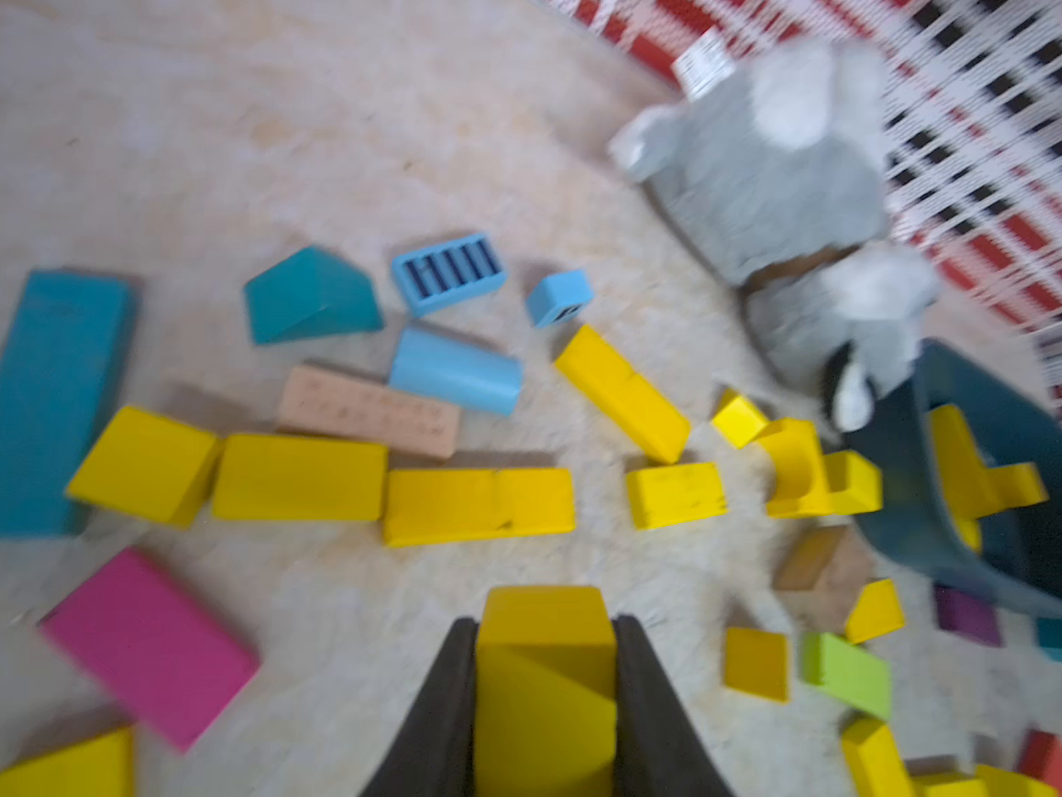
the pink block at column 129, row 626 longest visible dimension (cm): 5.9
the short yellow brick at column 147, row 468 depth from viewpoint (cm): 15.4
